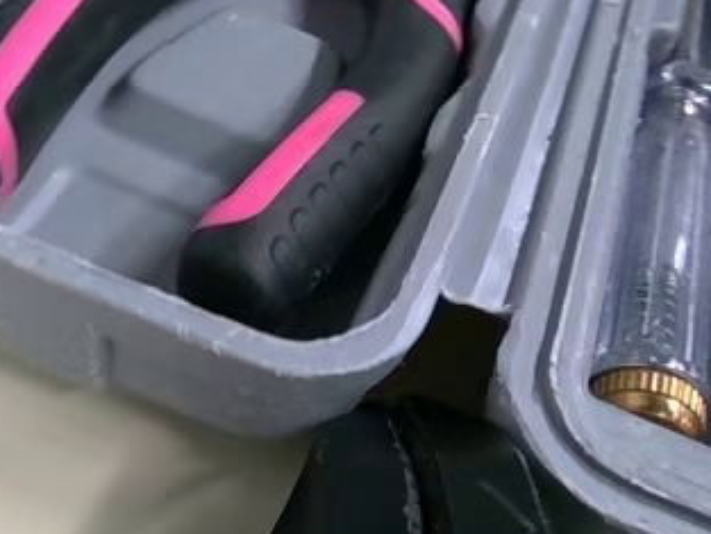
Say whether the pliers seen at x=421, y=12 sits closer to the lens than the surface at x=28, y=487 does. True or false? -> false
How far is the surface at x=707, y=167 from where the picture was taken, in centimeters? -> Depth: 12.4 centimeters.
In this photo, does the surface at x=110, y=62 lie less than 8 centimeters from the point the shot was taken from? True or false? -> false
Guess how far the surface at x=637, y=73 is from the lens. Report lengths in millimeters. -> Its depth is about 125 millimeters.
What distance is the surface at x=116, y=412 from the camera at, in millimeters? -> It's roughly 96 millimeters from the lens.
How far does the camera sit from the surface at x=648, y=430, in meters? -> 0.087 meters or so.
